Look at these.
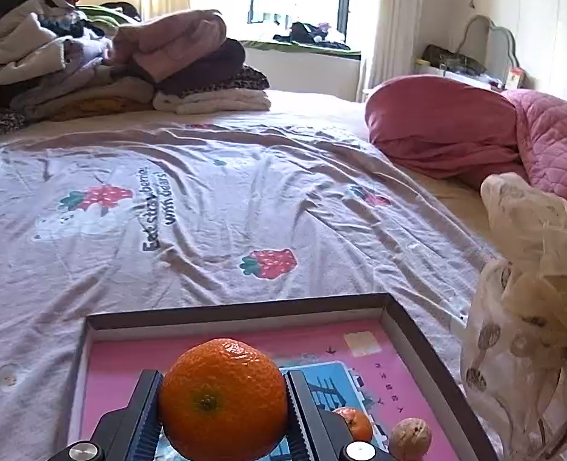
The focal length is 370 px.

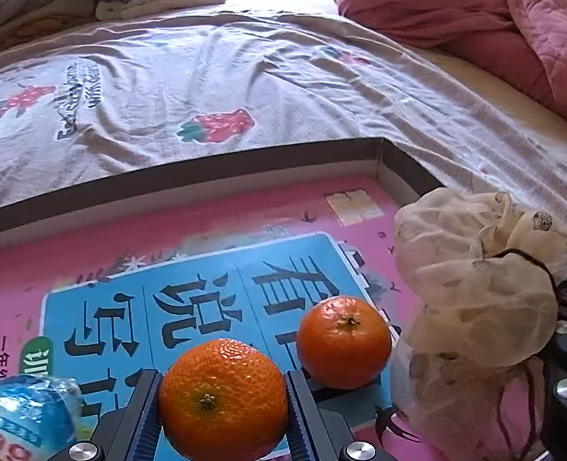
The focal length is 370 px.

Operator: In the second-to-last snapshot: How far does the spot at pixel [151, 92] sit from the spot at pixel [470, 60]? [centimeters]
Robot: 290.4
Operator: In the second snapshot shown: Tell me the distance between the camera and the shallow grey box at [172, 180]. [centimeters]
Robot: 23.1
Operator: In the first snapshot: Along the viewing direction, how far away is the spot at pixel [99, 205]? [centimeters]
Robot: 51.7
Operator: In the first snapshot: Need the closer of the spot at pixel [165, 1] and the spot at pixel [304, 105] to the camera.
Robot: spot at pixel [304, 105]
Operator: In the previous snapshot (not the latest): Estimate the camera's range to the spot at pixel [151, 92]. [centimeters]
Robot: 112.8
